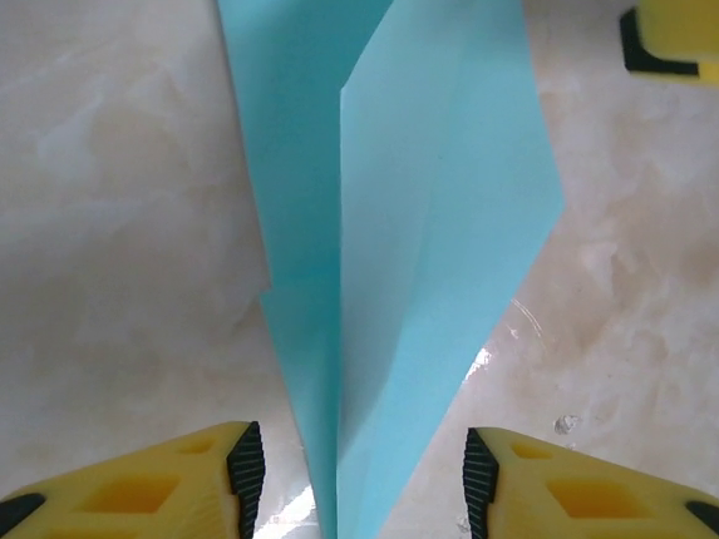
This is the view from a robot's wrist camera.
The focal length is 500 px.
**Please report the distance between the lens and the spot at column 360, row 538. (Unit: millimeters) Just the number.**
148

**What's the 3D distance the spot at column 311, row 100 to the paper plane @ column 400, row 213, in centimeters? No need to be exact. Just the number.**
4

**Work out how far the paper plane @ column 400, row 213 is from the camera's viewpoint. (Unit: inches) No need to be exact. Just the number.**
6

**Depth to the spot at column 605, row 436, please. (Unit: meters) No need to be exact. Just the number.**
0.17

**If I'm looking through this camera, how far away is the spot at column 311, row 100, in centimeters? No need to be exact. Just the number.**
14

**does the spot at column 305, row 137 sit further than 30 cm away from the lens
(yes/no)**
no

